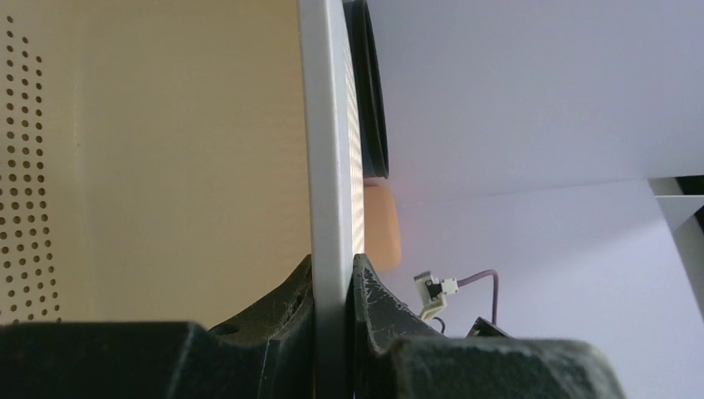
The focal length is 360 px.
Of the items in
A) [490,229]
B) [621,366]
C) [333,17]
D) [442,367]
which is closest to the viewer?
[442,367]

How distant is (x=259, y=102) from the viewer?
245 mm

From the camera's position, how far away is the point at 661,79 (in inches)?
24.59

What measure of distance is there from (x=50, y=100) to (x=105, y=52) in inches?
2.06

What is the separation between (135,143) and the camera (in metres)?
0.26

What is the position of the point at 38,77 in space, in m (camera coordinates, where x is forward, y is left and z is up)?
(0.251, 0.226, 0.089)

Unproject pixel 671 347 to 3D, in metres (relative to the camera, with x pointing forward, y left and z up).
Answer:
(0.747, -0.663, -0.304)

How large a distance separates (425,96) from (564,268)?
0.55 metres

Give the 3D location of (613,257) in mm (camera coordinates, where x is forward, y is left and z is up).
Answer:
(847, -613, -129)

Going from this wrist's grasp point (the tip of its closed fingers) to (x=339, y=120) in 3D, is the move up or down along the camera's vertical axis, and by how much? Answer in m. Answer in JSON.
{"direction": "up", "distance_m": 0.048}

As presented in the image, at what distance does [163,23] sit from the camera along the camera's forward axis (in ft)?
0.84

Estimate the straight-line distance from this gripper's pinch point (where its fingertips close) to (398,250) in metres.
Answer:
0.69

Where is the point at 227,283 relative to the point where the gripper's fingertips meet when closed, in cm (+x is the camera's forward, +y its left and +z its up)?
(10.9, 8.7, -3.4)

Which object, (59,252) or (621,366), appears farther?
(621,366)

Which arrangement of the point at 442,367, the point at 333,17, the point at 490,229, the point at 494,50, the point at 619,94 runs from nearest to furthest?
1. the point at 442,367
2. the point at 333,17
3. the point at 494,50
4. the point at 619,94
5. the point at 490,229

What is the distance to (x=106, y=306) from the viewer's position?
26.1 centimetres

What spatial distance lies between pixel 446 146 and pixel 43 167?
0.70 m

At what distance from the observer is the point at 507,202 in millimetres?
959

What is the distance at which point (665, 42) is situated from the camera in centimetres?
56.5

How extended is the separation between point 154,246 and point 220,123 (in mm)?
103

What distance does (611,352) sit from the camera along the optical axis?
2.500 feet

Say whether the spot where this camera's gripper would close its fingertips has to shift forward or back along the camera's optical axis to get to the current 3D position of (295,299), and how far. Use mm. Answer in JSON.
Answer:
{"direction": "back", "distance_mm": 56}

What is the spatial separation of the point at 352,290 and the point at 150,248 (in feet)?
0.72

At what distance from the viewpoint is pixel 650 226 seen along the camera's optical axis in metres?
0.86

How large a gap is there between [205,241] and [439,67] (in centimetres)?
49.9

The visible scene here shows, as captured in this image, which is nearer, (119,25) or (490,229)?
(119,25)

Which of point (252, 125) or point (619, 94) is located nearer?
point (252, 125)
